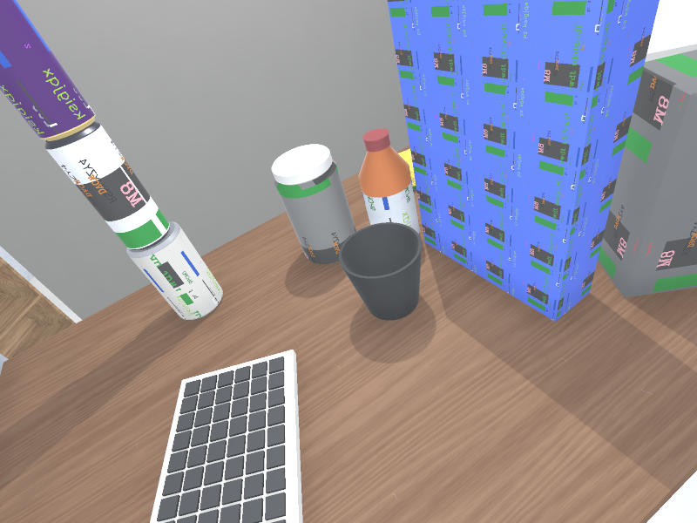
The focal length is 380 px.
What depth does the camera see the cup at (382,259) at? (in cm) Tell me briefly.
About 45.3 cm.

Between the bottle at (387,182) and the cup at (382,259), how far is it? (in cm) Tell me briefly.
roughly 8.9 cm

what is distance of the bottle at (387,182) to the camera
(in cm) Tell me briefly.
Looks like 43.4 cm.

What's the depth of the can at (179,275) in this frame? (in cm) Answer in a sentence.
The depth is 46.2 cm.

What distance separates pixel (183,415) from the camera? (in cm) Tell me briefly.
About 38.4 cm.

